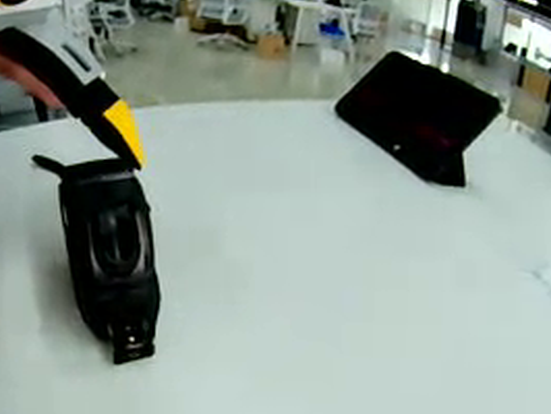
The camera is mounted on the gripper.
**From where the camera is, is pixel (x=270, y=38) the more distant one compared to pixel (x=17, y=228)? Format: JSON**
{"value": true}

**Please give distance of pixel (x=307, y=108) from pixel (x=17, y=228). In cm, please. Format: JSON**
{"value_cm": 44.3}

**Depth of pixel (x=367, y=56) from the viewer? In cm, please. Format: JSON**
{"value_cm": 445.4}

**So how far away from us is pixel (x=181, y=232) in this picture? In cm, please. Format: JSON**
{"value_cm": 32.5}

